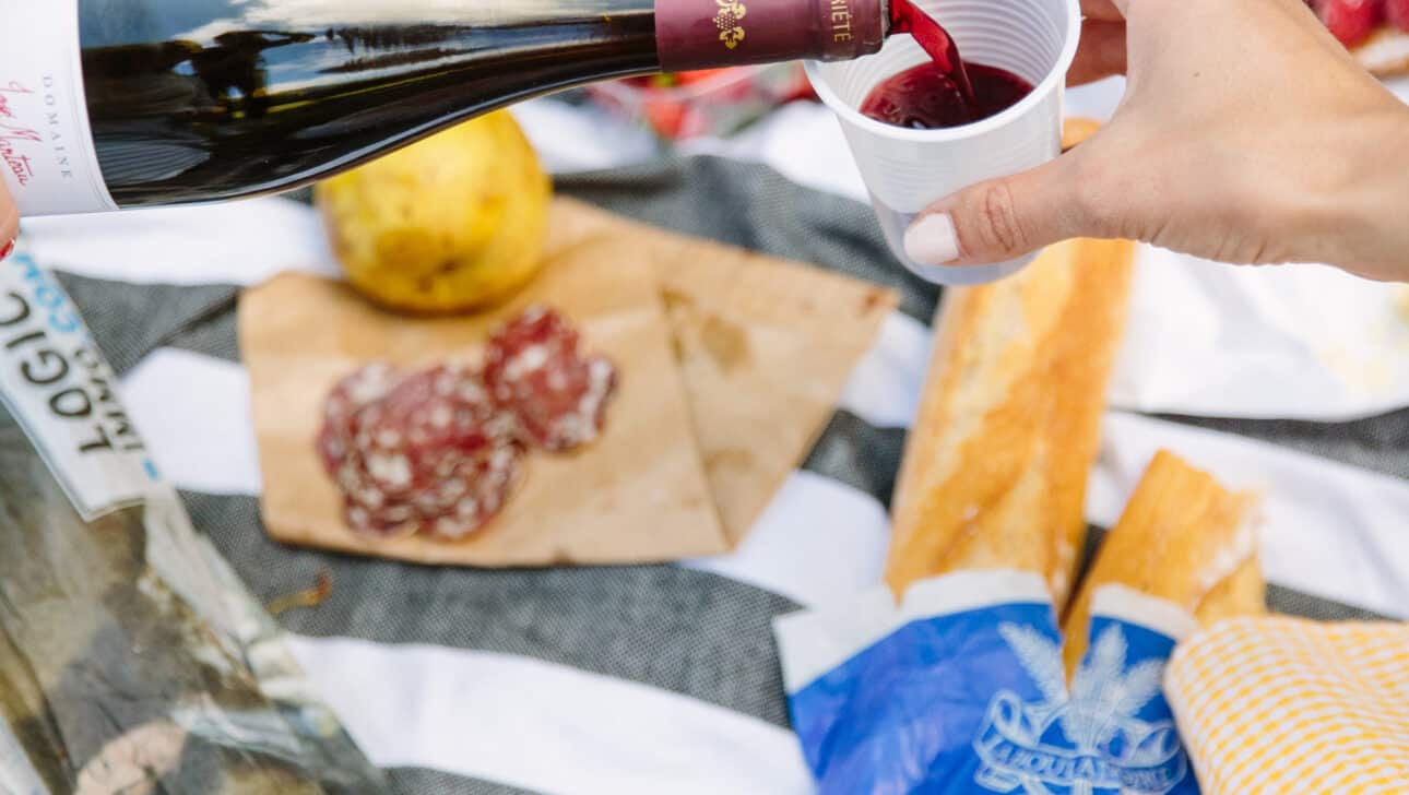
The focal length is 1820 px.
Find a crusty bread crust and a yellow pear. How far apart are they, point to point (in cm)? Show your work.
Crusty bread crust: at (1014, 420), depth ≈ 55.8 cm
Yellow pear: at (441, 218), depth ≈ 58.6 cm
Difference across the image ≈ 19.1 cm
Depth difference = 58.6 - 55.8 = 2.8 cm
Total distance = √(difference across the image² + depth difference²) = √(19.1² + 2.8²) = 19.3 cm
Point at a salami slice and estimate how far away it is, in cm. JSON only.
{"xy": [421, 454], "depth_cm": 57.3}
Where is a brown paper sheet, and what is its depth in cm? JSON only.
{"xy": [656, 413], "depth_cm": 59.9}
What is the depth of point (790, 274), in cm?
63.0
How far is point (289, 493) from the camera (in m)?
0.591
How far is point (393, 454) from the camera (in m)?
0.572
